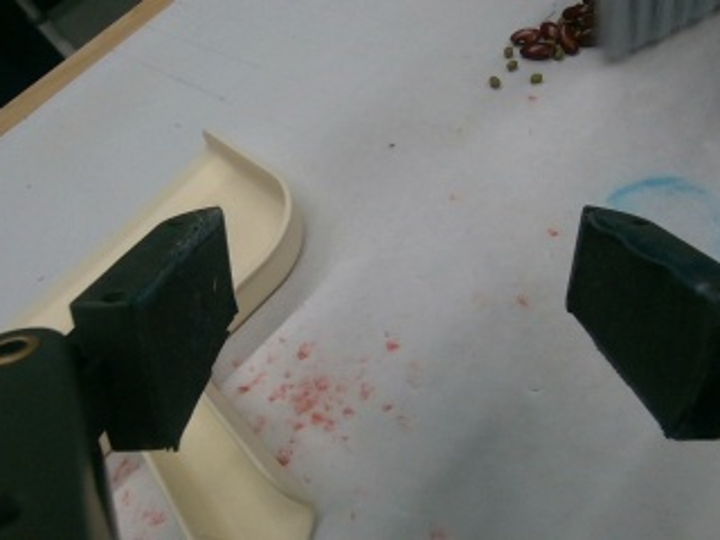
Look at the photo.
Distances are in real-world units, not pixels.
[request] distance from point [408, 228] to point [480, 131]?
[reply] 6 centimetres
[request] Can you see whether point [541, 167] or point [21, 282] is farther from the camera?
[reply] point [21, 282]
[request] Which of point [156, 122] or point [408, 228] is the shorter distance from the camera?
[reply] point [408, 228]
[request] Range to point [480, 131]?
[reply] 21 centimetres
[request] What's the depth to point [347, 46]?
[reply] 27 centimetres
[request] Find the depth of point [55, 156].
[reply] 31 centimetres
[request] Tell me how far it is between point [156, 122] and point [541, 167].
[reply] 22 centimetres
